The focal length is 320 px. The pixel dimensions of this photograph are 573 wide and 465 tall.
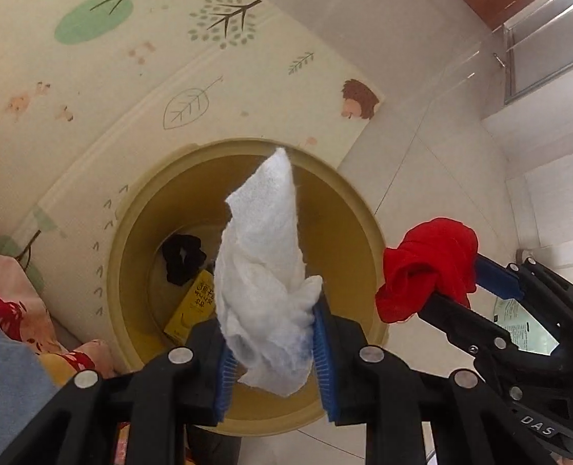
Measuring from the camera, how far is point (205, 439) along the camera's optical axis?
324mm

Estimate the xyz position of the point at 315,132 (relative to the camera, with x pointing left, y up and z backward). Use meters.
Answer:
(-0.064, 0.218, -0.664)

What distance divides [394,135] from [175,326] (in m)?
0.679

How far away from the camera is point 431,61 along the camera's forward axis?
94.9 centimetres

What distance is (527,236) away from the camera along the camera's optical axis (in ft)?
3.074

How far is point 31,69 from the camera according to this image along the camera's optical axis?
0.431 m

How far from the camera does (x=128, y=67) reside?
52.3cm

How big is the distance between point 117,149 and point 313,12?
2.267 feet

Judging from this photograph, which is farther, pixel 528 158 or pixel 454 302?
pixel 528 158

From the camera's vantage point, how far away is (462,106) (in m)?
0.959

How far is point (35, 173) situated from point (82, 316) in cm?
26.7

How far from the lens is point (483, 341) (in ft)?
0.396

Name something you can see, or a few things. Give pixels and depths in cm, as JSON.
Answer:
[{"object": "yellow packet", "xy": [194, 304], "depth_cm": 46.6}, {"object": "yellow bin", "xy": [355, 209], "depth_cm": 33.9}, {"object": "black scrap", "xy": [182, 257], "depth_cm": 49.0}]

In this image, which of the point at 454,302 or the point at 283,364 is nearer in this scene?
the point at 283,364

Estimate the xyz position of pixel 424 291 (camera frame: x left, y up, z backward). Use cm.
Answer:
(-6.5, -2.8, -13.7)

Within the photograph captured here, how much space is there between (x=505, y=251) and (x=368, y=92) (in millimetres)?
703

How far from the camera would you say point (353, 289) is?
371 millimetres

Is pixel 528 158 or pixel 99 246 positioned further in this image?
pixel 528 158
